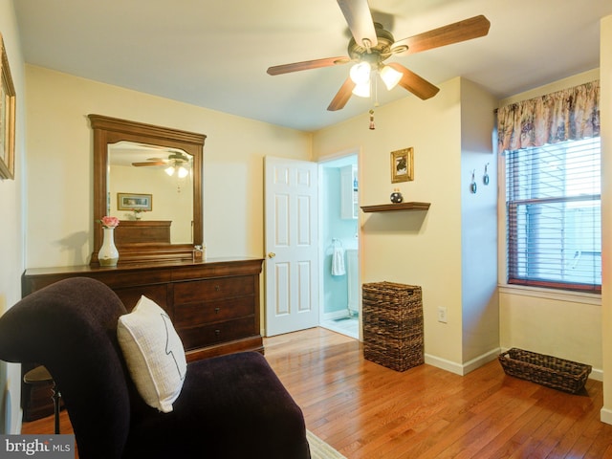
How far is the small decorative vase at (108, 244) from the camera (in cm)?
256.4
